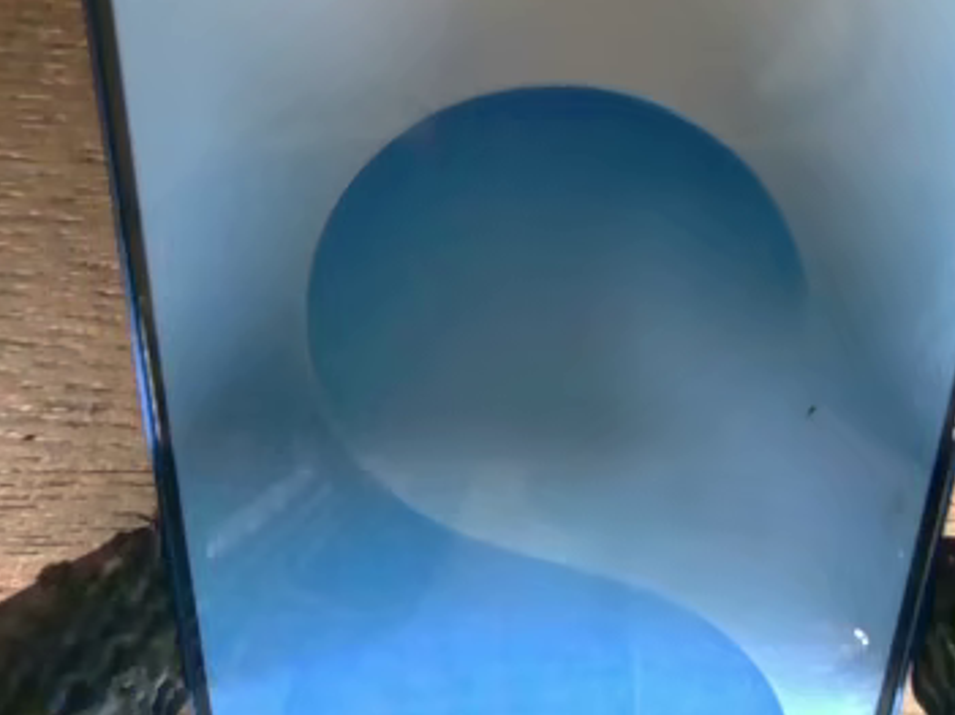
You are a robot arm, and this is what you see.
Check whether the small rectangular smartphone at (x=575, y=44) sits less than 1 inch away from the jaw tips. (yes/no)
no
